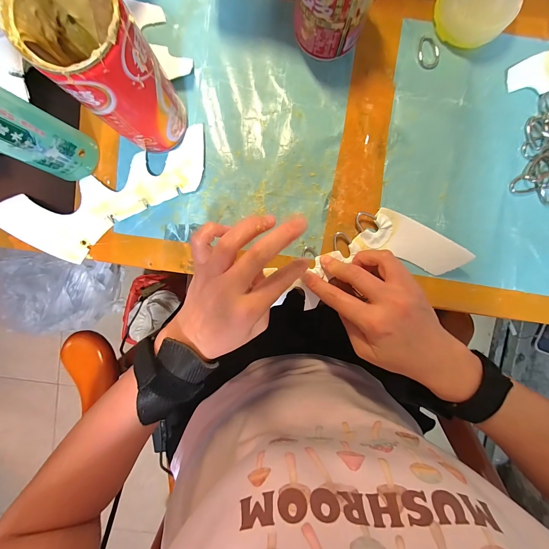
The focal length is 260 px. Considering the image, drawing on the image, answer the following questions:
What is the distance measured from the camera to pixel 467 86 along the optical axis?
0.837 ft

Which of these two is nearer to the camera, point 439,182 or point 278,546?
point 278,546

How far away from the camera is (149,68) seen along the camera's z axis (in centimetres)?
17.7

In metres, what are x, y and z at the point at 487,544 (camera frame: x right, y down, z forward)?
(0.127, 0.161, 0.155)

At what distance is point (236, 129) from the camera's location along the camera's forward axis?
26.0 centimetres

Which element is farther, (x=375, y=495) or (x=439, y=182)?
(x=439, y=182)

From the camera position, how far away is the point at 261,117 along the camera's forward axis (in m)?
0.257

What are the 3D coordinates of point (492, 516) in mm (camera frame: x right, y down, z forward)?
(145, 161, 172)

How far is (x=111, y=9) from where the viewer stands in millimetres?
137

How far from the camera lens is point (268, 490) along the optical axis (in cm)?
17.6

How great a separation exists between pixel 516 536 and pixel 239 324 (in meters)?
0.227

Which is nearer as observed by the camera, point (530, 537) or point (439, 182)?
point (530, 537)

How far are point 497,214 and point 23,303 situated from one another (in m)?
1.202

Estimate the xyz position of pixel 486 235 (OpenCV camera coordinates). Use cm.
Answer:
(22.4, -4.1, 27.3)

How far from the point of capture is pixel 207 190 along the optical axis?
26.7 cm

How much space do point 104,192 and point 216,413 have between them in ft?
0.992

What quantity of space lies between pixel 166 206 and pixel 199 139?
7.4 cm

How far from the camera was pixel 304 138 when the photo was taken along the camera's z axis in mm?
256

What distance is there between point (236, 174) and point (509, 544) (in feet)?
1.118

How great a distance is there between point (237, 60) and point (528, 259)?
14.28 inches

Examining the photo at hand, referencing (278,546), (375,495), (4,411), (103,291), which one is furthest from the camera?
(4,411)

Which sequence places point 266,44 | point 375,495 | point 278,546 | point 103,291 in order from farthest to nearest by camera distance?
1. point 103,291
2. point 266,44
3. point 375,495
4. point 278,546

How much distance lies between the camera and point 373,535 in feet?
0.533
